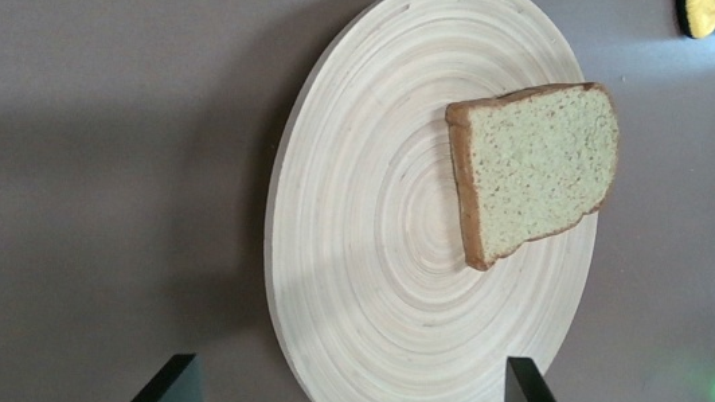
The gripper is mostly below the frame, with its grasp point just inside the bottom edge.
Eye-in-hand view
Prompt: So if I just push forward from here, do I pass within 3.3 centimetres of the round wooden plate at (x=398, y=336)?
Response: no

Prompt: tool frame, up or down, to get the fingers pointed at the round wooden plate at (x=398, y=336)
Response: down

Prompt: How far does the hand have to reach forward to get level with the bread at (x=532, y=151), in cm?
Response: 20.9 centimetres

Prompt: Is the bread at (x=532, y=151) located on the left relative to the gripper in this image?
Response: no

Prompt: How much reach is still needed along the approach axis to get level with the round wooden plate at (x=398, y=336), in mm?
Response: 163 millimetres

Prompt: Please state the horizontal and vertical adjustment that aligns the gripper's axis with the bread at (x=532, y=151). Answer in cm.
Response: 11.3 centimetres right, 7.2 centimetres up

